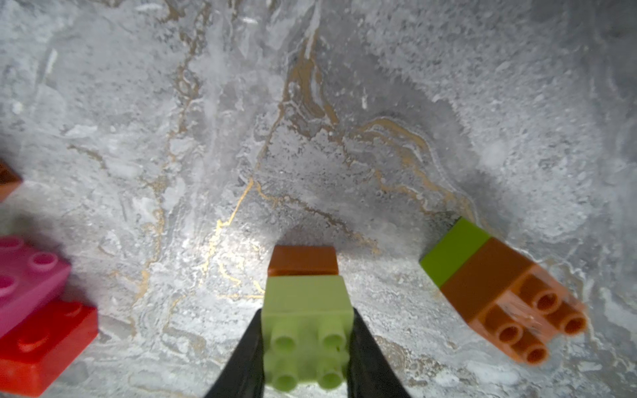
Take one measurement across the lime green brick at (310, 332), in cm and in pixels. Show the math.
True size ≈ 3.2 cm
Edge pixels: (262, 334), (351, 332)
Size in the image = √((351 − 262)² + (334 − 332)²) = 89 px
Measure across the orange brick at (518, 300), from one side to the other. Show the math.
True size ≈ 3.0 cm
Edge pixels: (486, 338), (545, 271)
Size in the image = √((545 − 486)² + (338 − 271)²) = 89 px
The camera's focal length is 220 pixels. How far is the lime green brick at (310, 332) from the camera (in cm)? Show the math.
Distance from the camera = focal length × true size / size in the image = 220 × 3.2 / 89 = 7.9 cm
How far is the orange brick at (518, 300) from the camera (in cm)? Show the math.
Distance from the camera = focal length × true size / size in the image = 220 × 3.0 / 89 = 7.4 cm
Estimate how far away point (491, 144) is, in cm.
10.2
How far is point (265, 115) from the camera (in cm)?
9.6
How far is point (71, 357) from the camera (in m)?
0.11
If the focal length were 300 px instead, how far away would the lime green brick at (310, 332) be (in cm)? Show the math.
Distance from the camera = focal length × true size / size in the image = 300 × 3.2 / 89 = 10.8 cm
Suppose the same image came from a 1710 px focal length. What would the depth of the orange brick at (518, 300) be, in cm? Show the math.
Distance from the camera = focal length × true size / size in the image = 1710 × 3.0 / 89 = 57.6 cm
